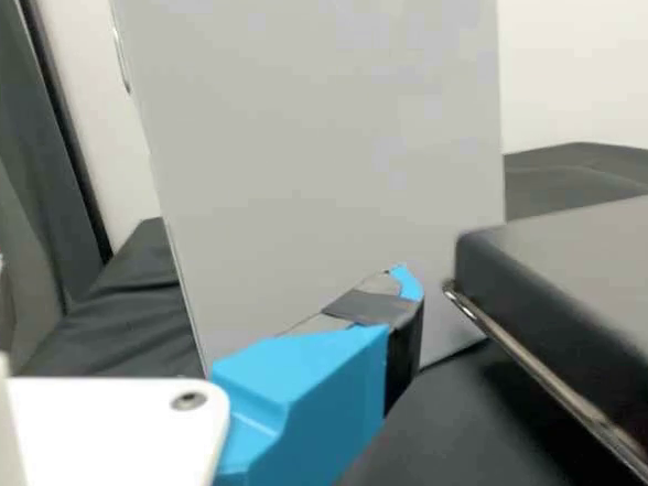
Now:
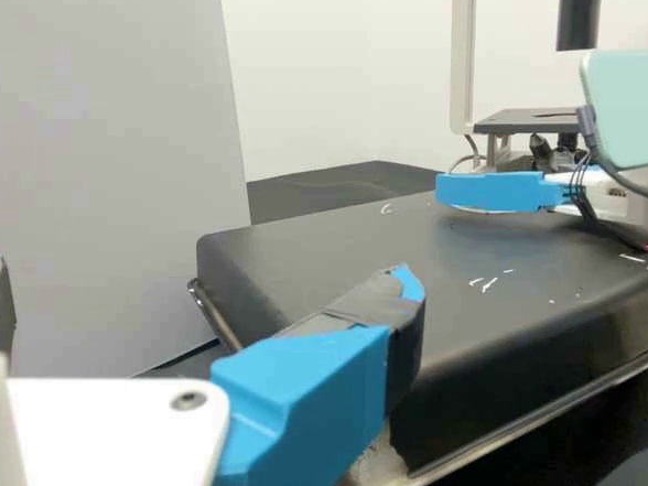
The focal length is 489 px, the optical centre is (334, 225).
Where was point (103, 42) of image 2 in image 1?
[377, 10]
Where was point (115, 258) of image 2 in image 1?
[370, 254]
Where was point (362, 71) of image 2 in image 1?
[570, 37]
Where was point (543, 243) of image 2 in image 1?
out of view
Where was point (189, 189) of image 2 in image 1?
[446, 177]
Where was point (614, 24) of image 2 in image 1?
out of view
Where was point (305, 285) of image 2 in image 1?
out of view
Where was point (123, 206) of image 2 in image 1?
[382, 197]
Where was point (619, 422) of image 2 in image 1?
out of view
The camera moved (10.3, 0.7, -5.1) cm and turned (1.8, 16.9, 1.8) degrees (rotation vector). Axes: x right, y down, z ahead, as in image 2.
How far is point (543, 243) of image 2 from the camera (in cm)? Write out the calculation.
In image 1: out of view, so can't triangulate
Estimated depth ≈ 36.0 cm
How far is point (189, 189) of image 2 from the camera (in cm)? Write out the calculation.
In image 1: (446, 177)
Lens distortion: small
Without the rotation = (446, 177) rotated by (-1.8, -16.9, -1.8) degrees = (298, 192)
Shift in x = 298 - 189 = 109 px
Pixels from centre = 298 - 334 = -36 px
Depth = (focal length * move right - pixels from centre * move ahead) / shift = (489 * 10.3 - (-36) * (-5.1)) / 109 = (5036.7 - 183.6) / 109 = 4853.1 / 109 = 44.5 cm
